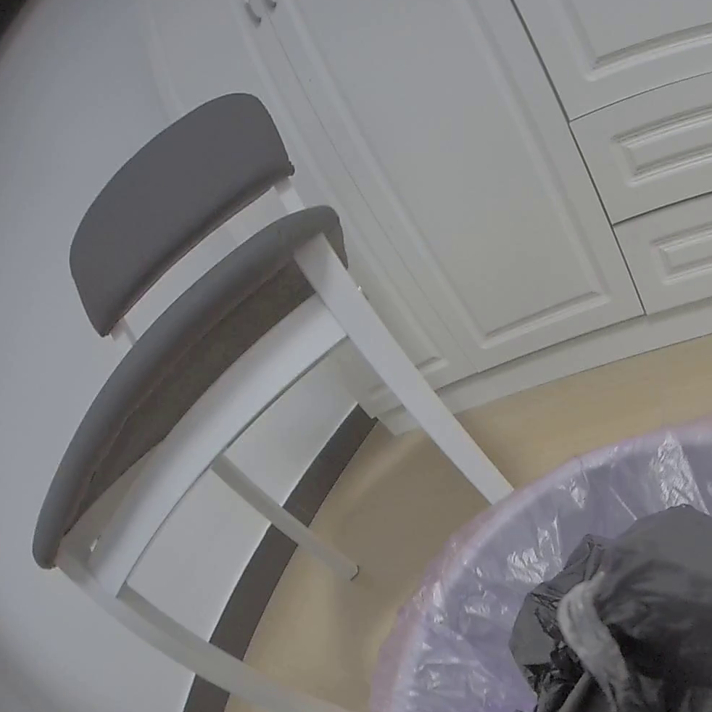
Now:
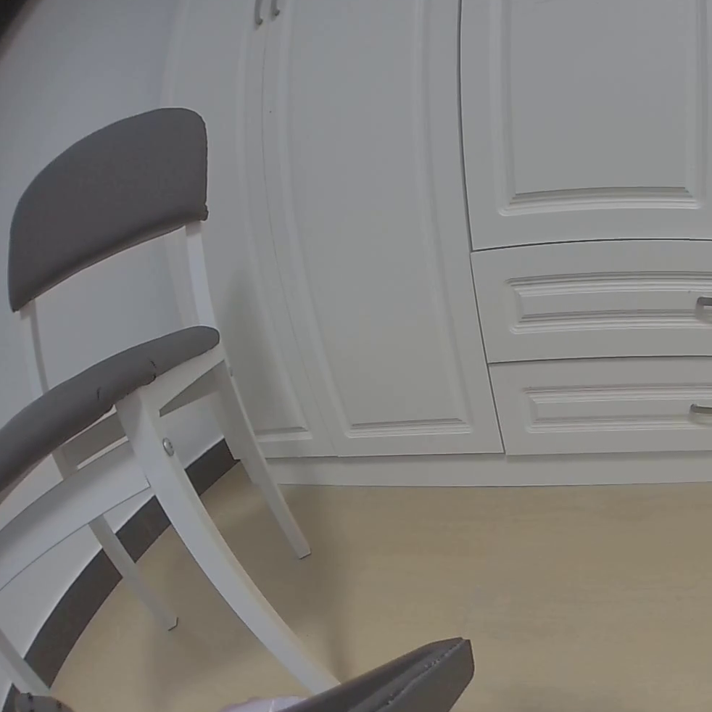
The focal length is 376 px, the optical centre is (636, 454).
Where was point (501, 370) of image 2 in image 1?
[626, 228]
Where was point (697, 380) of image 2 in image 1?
out of view
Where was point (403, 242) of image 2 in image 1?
[497, 136]
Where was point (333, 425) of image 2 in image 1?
[467, 342]
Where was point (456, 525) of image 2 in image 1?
[616, 392]
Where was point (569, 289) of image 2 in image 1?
[676, 130]
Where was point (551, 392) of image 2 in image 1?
[680, 237]
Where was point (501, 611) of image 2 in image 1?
hidden
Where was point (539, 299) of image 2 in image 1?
[649, 147]
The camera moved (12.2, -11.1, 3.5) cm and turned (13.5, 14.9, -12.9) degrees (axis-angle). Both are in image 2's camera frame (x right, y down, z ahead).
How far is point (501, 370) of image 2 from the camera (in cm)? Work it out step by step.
Match in image 1: (626, 228)
Lens distortion: too large to triangulate
Estimated depth ≈ 60.8 cm
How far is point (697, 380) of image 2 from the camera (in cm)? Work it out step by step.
Match in image 1: out of view, so can't triangulate
Estimated depth ≈ 62.4 cm
